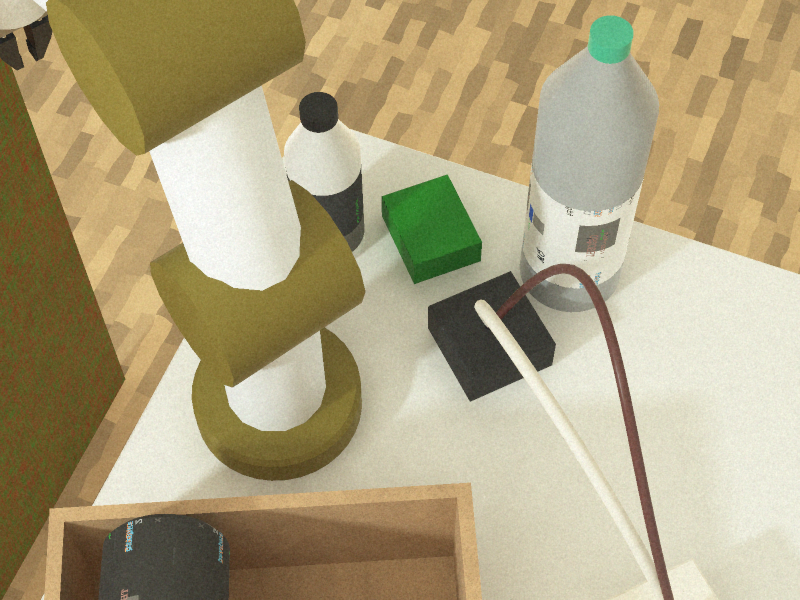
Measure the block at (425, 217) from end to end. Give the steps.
Physical size ≈ 8.2 cm
Endpoints: (411, 186), (451, 270)
Apparent size = √((451 − 411)² + (270 − 186)²) = 93 px
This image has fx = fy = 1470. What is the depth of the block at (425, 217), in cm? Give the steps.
Distance = focal length × physical size / apparent size = 1470 × 8.2 / 93 = 129.6 cm
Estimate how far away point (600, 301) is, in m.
0.934
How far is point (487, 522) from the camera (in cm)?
116.2
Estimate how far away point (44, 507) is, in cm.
200.5
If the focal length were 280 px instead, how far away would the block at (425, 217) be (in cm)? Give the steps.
Distance = focal length × physical size / apparent size = 280 × 8.2 / 93 = 24.7 cm
